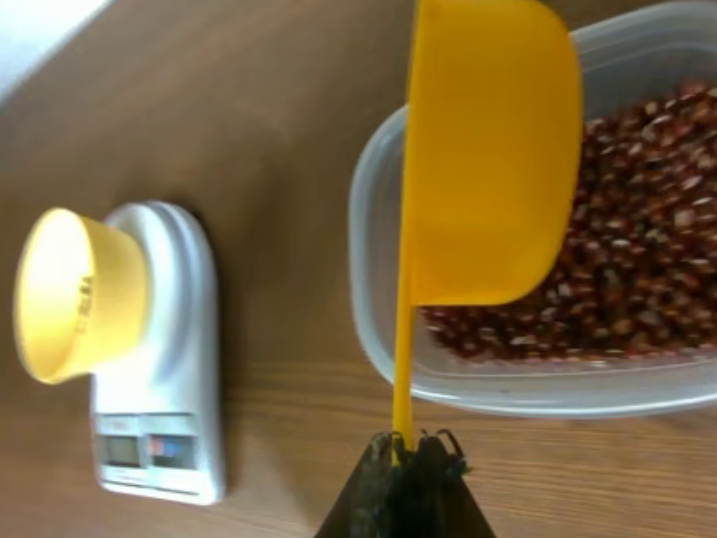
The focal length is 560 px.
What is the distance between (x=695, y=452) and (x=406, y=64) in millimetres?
246

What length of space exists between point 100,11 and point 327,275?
48.4 centimetres

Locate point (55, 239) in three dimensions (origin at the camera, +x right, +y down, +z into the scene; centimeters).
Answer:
(-22.6, -2.2, 44.2)

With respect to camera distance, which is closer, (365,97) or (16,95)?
(365,97)

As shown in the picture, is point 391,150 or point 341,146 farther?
point 341,146

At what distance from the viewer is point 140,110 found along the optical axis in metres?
0.545

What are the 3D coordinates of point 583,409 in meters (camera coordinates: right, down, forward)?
(0.069, 0.043, 0.165)

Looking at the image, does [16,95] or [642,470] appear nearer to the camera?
[642,470]

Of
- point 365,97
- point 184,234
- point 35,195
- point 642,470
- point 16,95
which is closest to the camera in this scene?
point 642,470

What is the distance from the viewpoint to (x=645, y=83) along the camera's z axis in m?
0.179

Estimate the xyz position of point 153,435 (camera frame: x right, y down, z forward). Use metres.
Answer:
(-0.148, 0.122, 0.426)

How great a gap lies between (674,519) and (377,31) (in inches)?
11.80

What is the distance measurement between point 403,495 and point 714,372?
4.44 inches

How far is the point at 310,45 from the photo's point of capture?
0.383 meters

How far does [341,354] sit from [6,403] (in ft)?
1.789

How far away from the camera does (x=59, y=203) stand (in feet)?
2.136

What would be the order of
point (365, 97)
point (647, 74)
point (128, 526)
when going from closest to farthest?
1. point (647, 74)
2. point (365, 97)
3. point (128, 526)

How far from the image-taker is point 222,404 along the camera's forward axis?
16.00 inches

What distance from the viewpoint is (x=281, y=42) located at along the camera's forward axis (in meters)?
0.407

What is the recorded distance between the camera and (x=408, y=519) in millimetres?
70

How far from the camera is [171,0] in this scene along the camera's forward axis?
52.7 cm

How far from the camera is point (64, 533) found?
55.6cm

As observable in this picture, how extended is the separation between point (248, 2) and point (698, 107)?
36.7cm
